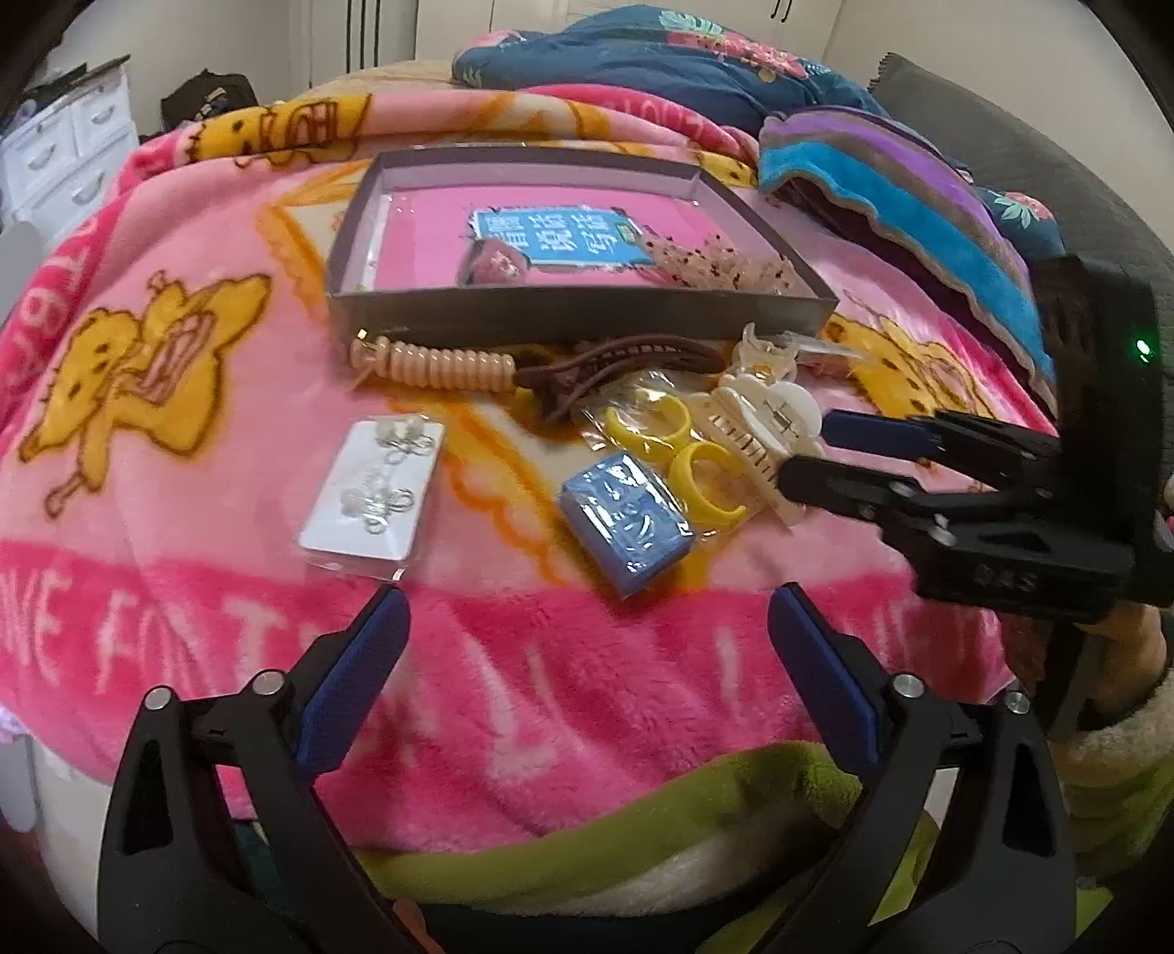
Which is it for the blue card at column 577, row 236 to reach the small blue packet: farther from the camera, or closer to it? Answer: Closer.
From this view, does the small blue packet appear narrower than 6 centimetres? Answer yes or no. Answer: Yes.
In screen terms, is the small blue packet up or down from the blue card? Answer: Down.
